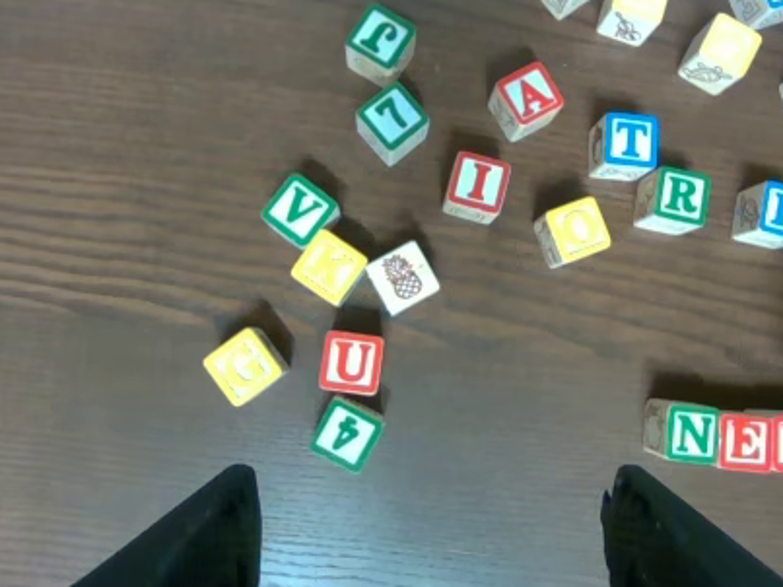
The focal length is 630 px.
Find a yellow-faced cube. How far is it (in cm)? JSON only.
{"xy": [331, 265], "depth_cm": 33.2}
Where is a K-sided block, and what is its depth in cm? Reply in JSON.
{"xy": [776, 207], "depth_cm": 35.5}
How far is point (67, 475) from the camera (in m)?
0.340
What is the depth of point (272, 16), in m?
0.373
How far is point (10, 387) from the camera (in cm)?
34.2
